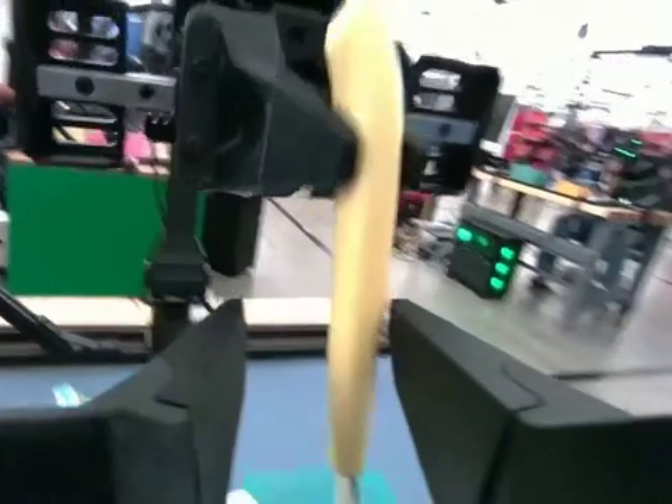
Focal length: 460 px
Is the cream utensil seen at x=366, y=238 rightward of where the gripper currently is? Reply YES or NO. YES.
